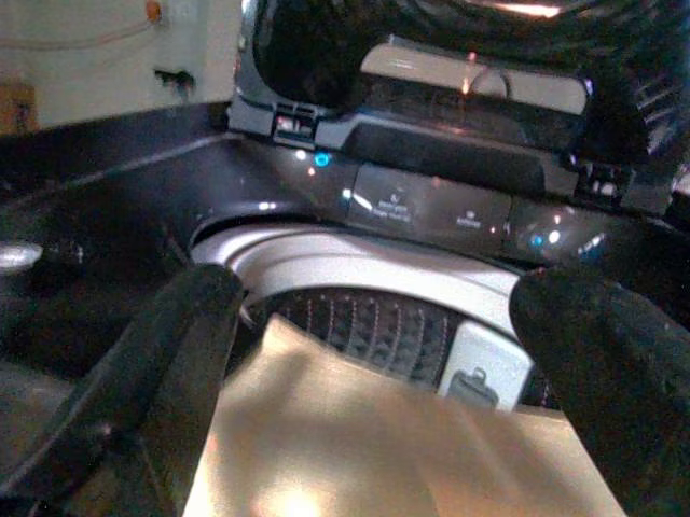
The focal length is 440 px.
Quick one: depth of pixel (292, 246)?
around 49.6 cm

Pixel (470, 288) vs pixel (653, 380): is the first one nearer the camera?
no

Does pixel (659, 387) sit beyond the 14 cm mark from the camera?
no

